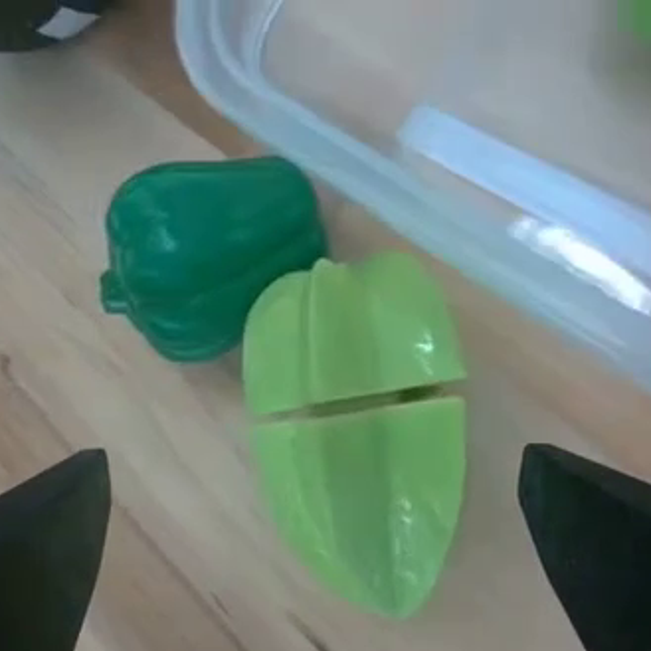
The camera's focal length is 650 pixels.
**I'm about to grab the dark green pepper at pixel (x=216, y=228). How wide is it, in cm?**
approx. 5.3cm

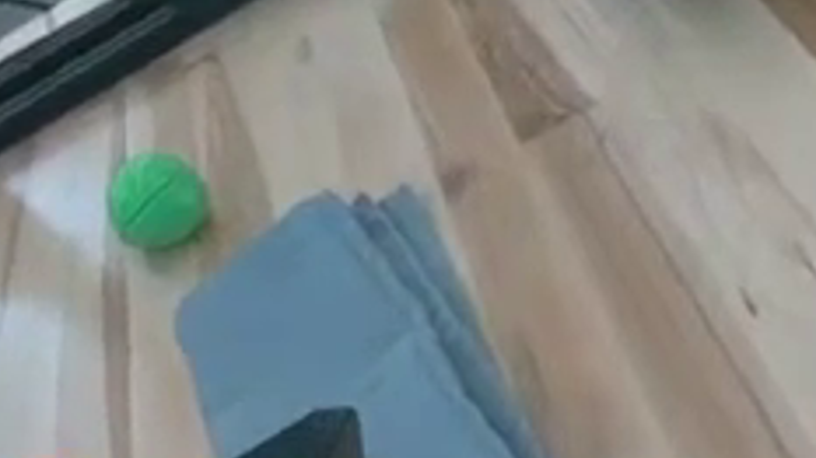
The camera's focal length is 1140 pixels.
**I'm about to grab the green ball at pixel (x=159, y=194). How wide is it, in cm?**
approx. 4.9cm

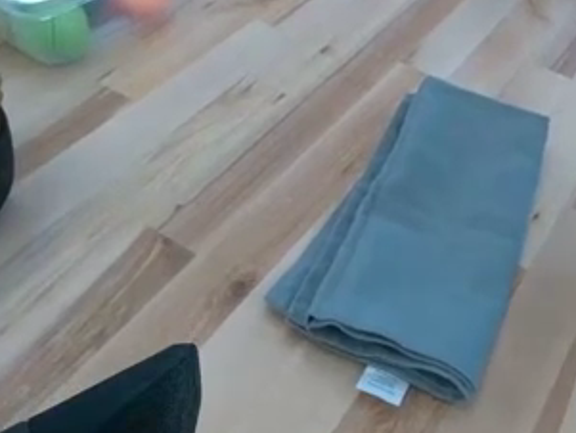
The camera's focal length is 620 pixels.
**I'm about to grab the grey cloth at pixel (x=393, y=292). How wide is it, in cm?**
approx. 11.8cm

